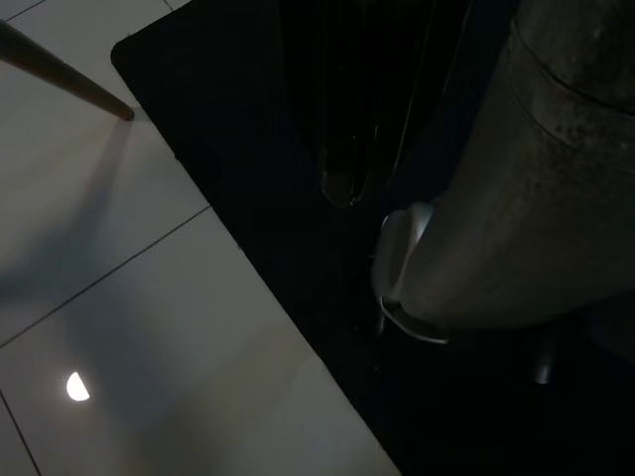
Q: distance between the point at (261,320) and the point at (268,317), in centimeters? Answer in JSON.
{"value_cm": 1.2}
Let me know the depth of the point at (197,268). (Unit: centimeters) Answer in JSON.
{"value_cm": 65.5}
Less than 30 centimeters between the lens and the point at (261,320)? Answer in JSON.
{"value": false}
